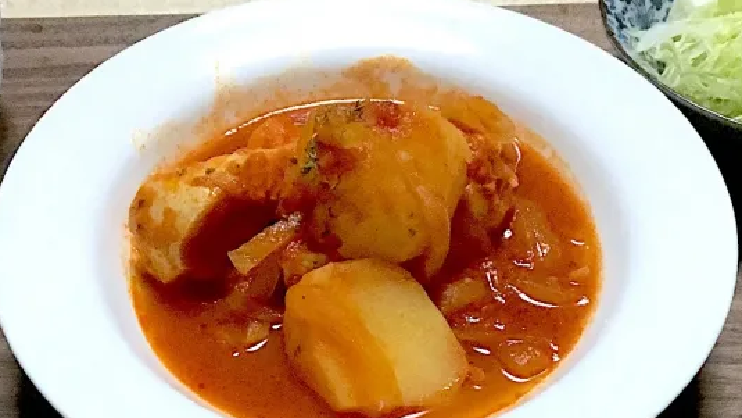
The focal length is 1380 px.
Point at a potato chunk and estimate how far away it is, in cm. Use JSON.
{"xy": [371, 340], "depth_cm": 40.0}
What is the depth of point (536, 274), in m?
0.450
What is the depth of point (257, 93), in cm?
49.2
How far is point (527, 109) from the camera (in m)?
0.477
